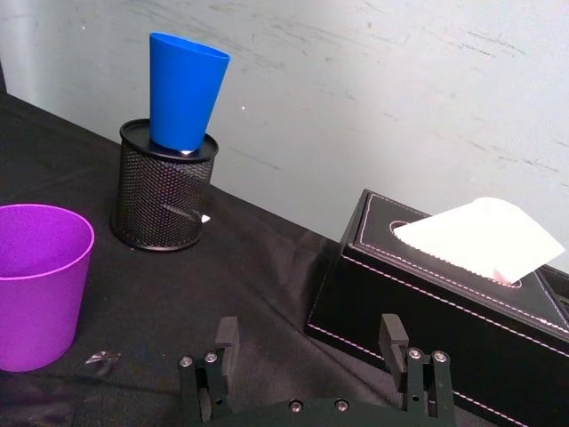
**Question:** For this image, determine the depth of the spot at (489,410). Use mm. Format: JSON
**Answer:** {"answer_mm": 270}

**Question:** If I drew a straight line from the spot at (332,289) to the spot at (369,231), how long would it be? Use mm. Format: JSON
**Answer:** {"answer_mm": 55}

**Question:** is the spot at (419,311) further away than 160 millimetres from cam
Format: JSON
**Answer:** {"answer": true}

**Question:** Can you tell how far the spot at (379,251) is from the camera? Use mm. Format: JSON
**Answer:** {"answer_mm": 255}

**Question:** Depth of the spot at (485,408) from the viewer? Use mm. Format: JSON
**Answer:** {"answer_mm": 271}

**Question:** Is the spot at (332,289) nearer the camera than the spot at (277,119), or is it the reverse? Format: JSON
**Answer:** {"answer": "spot at (332,289)"}

